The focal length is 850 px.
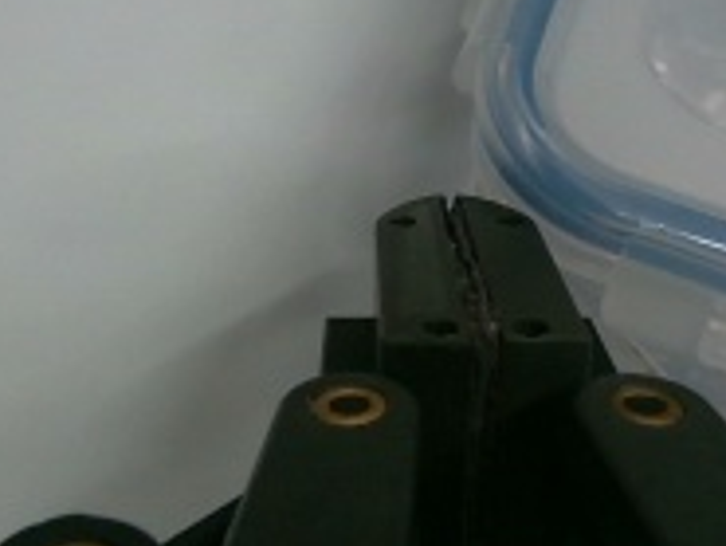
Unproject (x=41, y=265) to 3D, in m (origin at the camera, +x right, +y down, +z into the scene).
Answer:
(-0.051, -0.001, 0.137)

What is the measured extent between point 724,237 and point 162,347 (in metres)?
0.084

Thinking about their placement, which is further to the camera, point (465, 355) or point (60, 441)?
point (60, 441)

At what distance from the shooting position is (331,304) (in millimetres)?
137

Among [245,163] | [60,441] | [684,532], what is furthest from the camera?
[245,163]

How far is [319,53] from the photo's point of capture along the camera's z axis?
161mm

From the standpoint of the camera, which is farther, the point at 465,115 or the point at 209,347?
the point at 465,115

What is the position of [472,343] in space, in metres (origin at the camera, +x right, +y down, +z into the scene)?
(0.009, 0.006, 0.070)

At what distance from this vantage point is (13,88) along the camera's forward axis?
152 millimetres

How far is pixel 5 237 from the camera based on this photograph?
138mm

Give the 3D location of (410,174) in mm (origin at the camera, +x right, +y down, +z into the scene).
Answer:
(8, -17, 150)

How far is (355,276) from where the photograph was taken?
0.140 m

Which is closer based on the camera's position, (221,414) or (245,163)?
(221,414)

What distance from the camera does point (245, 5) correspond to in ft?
0.541

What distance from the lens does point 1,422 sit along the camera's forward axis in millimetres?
125

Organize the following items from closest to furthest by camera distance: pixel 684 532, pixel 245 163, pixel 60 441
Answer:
pixel 684 532
pixel 60 441
pixel 245 163

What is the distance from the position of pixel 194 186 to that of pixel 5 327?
0.123 ft

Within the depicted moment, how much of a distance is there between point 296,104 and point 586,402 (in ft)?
0.330

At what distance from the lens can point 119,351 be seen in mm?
131

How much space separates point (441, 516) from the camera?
3.00 inches

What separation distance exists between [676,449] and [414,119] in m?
0.102

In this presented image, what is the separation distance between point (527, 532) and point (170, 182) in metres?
0.092

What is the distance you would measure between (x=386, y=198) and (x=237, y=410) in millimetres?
45
